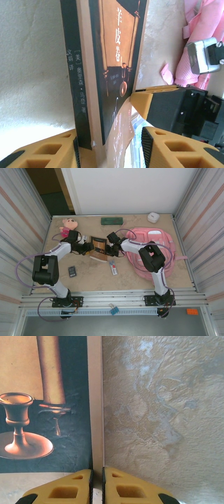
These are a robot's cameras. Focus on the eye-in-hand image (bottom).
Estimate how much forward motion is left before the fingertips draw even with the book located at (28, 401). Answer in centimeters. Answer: 0.8
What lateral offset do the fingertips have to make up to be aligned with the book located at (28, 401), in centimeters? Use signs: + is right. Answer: -3.6
